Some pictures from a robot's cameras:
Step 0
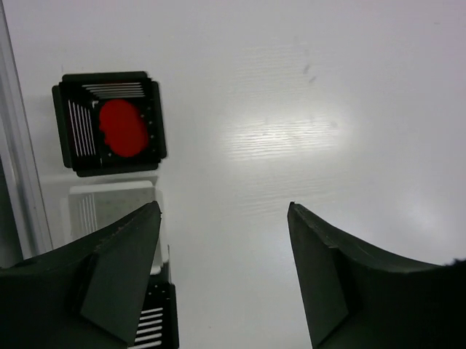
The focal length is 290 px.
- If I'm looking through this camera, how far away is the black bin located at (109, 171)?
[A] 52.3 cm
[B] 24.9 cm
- B
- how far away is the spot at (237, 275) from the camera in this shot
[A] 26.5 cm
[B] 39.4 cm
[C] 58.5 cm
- B
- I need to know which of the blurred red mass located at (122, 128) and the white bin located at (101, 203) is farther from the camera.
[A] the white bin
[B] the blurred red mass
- B
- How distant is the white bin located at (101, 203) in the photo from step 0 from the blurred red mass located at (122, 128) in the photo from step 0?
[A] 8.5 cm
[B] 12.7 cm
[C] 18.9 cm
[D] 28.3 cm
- A
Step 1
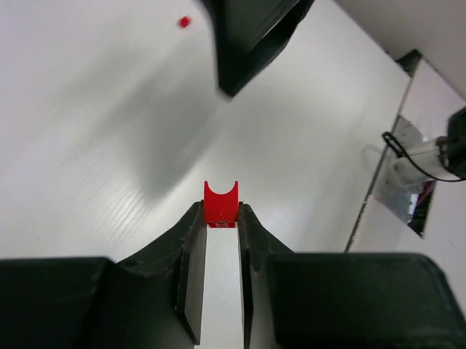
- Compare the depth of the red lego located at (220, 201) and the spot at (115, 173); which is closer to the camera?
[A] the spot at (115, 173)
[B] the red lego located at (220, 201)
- B
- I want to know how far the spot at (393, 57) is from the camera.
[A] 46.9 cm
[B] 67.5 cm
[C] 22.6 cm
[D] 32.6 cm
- B
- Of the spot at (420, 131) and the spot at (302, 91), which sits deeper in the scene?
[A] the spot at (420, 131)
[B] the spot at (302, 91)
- A
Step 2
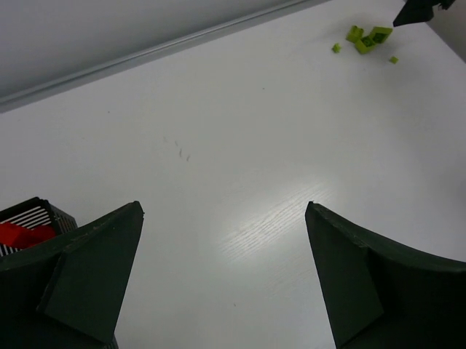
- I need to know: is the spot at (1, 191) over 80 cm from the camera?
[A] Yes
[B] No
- B
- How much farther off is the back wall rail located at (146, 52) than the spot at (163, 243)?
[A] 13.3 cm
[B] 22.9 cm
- A
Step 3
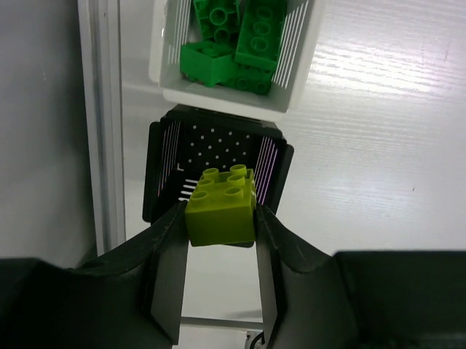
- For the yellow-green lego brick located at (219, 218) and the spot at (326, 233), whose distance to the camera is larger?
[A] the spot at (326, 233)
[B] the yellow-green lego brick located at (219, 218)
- A
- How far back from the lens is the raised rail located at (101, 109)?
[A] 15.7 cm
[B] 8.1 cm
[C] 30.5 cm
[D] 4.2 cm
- C
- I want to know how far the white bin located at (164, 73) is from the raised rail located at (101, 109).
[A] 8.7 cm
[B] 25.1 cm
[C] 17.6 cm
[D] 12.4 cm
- C
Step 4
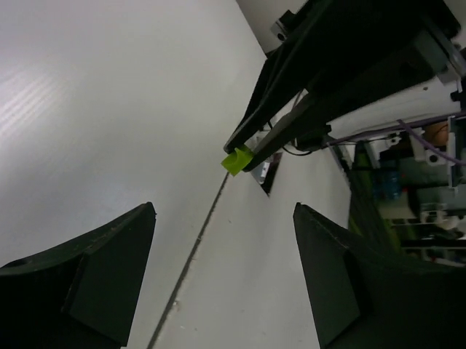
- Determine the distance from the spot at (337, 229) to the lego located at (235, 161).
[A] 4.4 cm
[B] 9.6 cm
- B
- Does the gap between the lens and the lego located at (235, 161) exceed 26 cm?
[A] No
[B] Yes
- A
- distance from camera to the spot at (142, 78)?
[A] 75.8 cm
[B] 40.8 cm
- B
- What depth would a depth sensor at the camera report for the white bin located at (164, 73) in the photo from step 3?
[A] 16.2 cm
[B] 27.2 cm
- A
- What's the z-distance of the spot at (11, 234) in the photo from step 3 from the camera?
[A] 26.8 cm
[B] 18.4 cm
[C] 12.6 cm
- A
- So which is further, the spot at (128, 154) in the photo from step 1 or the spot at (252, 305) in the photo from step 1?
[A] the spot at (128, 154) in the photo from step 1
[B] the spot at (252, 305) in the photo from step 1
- A
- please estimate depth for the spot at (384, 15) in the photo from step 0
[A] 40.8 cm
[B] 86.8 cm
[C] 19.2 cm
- A
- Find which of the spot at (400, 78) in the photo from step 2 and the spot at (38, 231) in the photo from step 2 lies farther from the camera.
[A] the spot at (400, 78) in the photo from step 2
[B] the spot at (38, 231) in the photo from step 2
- A
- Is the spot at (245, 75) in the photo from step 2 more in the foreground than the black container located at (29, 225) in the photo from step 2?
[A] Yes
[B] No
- B
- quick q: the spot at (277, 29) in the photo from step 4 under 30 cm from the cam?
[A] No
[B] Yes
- B
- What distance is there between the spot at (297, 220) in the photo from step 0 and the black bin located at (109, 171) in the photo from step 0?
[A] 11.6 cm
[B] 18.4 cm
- B
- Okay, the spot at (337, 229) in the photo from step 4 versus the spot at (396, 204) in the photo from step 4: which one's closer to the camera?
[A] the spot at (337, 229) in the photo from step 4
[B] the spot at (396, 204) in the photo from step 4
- A
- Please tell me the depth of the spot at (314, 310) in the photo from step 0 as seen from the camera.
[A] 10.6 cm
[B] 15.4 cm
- A
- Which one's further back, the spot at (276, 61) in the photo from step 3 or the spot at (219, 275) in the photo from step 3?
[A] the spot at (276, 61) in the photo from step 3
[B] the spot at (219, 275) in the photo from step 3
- B
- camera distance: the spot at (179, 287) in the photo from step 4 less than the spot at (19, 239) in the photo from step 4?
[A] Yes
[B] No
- B
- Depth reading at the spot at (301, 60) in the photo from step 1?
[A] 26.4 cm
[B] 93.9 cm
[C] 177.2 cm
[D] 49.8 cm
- D
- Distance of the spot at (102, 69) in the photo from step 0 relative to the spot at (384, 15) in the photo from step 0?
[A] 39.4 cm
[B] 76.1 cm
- A
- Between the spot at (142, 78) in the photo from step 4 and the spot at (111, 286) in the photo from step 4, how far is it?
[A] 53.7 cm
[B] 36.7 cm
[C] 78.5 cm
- B
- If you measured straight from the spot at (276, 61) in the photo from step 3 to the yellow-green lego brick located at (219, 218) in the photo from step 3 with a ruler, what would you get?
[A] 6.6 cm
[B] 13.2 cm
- B
